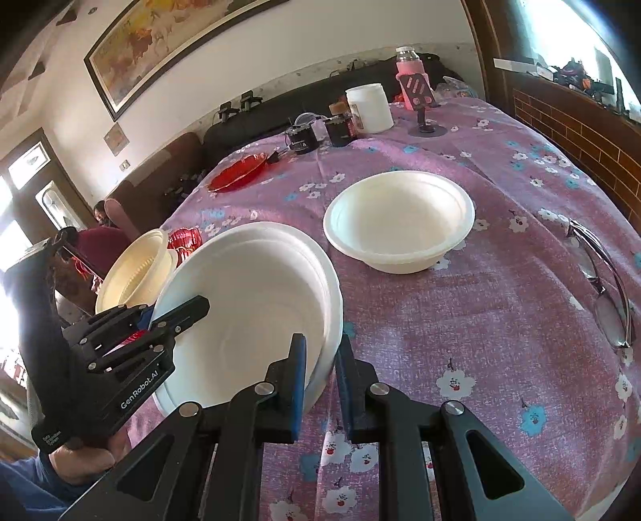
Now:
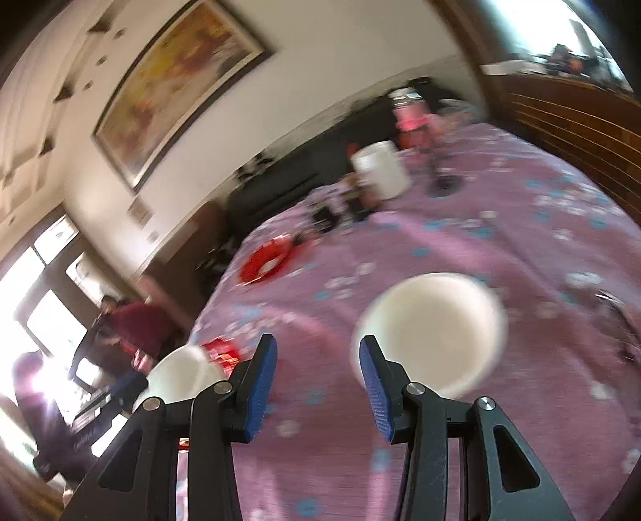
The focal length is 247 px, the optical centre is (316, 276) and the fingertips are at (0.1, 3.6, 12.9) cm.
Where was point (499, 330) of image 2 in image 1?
[468, 220]
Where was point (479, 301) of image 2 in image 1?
[450, 196]
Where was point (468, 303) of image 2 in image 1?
[438, 196]
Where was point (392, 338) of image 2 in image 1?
[358, 220]
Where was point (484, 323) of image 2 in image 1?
[453, 214]
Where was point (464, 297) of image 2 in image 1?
[435, 191]
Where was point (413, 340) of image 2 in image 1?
[378, 226]
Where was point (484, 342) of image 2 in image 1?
[450, 229]
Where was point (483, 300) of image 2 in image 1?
[454, 196]
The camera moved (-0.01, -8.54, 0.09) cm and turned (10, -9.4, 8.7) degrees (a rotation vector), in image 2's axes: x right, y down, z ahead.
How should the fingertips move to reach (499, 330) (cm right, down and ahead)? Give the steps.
In image 1: (468, 220)
Lens distortion: too large to triangulate
Depth by eye ~ 15.0 cm
Right of the camera ~ 14.3 cm
Down from the camera ~ 4.2 cm
Offset = (right, down, depth) - fingertips = (14.3, 4.2, 15.0) - (0.1, 3.6, 12.9) = (14.2, 0.6, 2.1) cm
Would closing now pinch that exact spot? no
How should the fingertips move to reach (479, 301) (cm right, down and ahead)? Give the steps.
In image 1: (450, 196)
Lens distortion: too large to triangulate
Depth by eye ~ 18.5 cm
Right of the camera ~ 14.6 cm
Down from the camera ~ 2.2 cm
Offset = (right, down, depth) - fingertips = (14.6, 2.2, 18.5) - (0.1, 3.6, 12.9) = (14.5, -1.4, 5.6) cm
Would closing now pinch that exact spot? no
